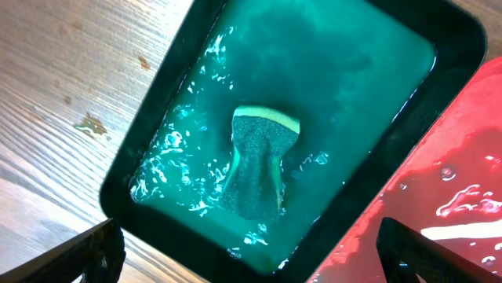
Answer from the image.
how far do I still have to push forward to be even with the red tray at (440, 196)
Looks like 4.3 inches.
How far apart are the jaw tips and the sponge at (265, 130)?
I'd put it at 4.4 inches.
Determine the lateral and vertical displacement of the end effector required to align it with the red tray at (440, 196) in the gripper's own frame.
It's 6.6 inches to the right and 2.7 inches down.
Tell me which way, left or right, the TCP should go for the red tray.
Right, that's it.
